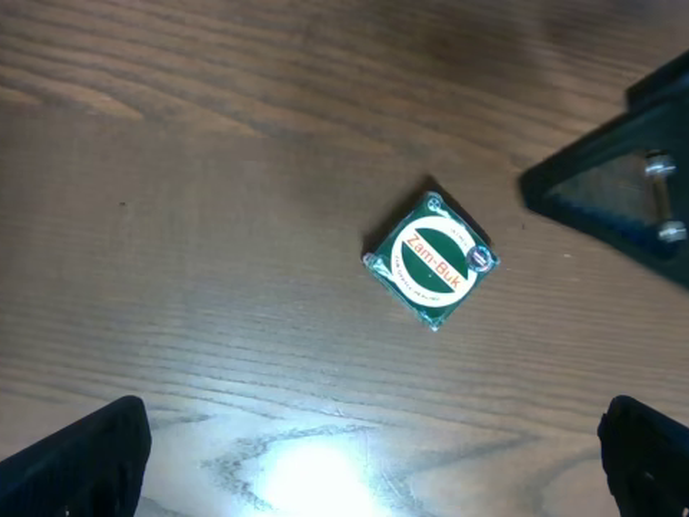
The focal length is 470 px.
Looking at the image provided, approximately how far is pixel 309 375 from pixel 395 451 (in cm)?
7.8

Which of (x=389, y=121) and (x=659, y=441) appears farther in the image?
(x=389, y=121)

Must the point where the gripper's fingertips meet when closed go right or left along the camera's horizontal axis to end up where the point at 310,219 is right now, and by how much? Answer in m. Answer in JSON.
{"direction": "left", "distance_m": 0.027}

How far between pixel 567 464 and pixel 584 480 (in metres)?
0.018

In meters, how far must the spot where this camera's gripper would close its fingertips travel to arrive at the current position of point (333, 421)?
0.226

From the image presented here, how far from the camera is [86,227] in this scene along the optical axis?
0.299 metres

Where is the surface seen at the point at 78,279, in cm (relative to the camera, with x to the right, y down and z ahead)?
(-16.5, 1.3, 29.8)

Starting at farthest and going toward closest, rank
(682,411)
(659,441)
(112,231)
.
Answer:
1. (682,411)
2. (112,231)
3. (659,441)

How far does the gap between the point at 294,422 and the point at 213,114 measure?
20.6 centimetres

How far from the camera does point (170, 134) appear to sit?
0.301 m

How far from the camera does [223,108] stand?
0.995ft

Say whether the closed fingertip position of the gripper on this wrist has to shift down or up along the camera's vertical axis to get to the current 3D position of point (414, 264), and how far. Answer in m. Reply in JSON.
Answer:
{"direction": "up", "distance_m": 0.030}

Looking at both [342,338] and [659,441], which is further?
[342,338]

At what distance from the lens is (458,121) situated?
0.312m

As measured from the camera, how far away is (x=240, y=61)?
0.997 ft

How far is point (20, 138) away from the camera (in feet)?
0.972

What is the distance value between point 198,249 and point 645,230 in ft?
0.809

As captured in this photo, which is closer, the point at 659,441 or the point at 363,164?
the point at 659,441

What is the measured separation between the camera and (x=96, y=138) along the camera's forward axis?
29.9 centimetres

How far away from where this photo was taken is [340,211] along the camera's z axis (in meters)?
0.308

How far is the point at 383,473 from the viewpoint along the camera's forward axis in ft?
1.018

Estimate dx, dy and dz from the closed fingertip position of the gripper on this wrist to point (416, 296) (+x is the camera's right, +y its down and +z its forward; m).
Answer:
(0.040, -0.010, 0.191)

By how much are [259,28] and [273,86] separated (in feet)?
0.128

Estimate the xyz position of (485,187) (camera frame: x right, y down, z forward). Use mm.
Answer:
(97, -49, 313)

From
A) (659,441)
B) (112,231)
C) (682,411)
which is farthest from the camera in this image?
(682,411)

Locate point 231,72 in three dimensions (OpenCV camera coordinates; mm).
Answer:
(-72, -119, 304)

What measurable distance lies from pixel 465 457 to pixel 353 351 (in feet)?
0.353
